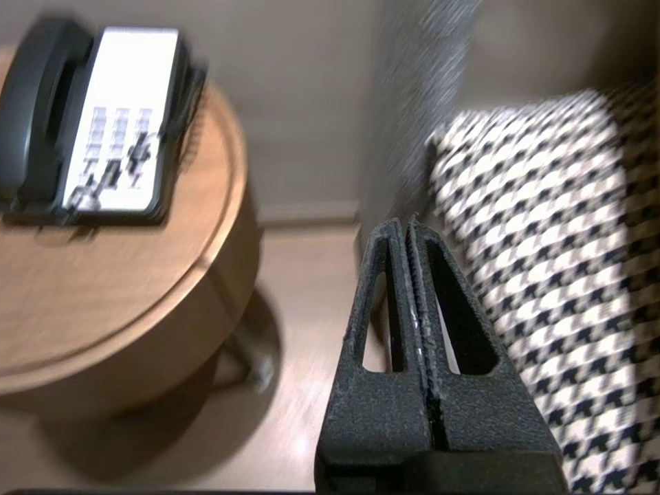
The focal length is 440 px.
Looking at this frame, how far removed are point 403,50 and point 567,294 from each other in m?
0.27

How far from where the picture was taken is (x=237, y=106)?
0.75m

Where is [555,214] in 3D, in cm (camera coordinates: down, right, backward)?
(-2.6, 17.3, -33.0)

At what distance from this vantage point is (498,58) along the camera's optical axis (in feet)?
1.30

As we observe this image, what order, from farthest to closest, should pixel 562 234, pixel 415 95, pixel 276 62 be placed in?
pixel 276 62
pixel 415 95
pixel 562 234

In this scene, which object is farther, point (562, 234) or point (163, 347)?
point (163, 347)

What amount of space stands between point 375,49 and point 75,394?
58.5 centimetres

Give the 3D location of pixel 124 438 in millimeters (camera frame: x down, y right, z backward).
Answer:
(378, -407, -895)

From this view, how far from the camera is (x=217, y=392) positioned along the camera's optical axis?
94.1 cm

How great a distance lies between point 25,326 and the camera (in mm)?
387

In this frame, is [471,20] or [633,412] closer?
[633,412]

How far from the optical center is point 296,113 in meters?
0.78

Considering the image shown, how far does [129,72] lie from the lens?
464mm

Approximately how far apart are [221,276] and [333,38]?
16.20 inches

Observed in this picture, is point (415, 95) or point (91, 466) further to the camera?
point (91, 466)

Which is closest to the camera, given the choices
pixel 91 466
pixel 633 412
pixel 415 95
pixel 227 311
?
pixel 633 412

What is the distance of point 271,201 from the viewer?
1.01 meters

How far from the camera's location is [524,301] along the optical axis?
0.32 metres

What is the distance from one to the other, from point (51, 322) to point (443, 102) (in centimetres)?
38.7

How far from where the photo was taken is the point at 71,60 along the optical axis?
1.465 feet

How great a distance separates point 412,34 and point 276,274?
30.46 inches

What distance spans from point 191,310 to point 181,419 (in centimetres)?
60.0

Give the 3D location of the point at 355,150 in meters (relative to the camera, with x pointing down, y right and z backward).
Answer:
(-0.192, 0.052, -0.875)
